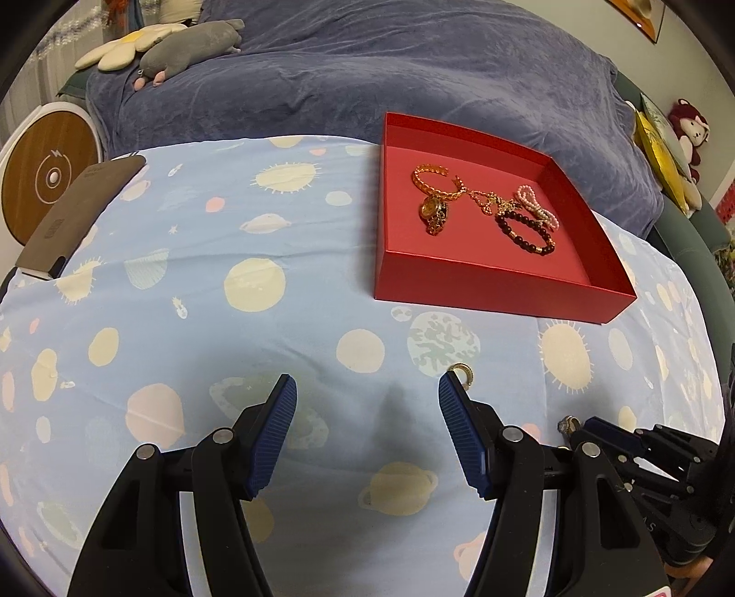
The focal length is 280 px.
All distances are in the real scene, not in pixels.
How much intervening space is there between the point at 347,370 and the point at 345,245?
10.1 cm

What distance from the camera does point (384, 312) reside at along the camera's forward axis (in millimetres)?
192

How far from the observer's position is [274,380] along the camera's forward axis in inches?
6.22

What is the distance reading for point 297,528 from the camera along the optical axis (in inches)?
4.51

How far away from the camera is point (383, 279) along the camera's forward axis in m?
0.178

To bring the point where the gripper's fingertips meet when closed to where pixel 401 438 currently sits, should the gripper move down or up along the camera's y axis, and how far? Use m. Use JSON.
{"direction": "down", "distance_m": 0.039}

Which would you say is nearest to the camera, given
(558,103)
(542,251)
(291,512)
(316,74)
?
(291,512)

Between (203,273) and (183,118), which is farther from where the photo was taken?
(183,118)

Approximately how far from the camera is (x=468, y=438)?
82mm

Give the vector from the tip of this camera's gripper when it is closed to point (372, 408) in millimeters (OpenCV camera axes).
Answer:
(2, 23, 27)

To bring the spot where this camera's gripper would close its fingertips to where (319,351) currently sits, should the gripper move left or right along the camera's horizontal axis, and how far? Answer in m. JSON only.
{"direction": "left", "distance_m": 0.031}

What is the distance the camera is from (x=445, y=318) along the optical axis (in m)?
0.196

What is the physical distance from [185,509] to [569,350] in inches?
11.81

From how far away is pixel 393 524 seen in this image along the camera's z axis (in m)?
0.122

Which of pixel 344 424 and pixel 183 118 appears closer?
pixel 344 424

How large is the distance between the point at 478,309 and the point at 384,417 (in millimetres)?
106

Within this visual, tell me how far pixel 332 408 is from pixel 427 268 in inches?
3.87

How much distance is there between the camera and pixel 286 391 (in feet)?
0.349

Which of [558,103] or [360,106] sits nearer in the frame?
[360,106]

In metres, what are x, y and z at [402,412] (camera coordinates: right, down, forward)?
(0.019, 0.061, 0.158)

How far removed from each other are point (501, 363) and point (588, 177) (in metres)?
0.892

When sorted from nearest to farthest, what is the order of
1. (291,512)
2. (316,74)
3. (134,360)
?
(291,512)
(134,360)
(316,74)

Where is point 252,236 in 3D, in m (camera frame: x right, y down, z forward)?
(-0.094, -0.058, 0.211)

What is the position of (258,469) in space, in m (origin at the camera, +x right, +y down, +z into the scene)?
(-0.032, 0.047, 0.069)

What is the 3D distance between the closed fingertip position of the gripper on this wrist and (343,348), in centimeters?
4.8

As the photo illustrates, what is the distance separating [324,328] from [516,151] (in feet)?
1.111

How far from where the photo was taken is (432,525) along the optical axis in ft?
0.405
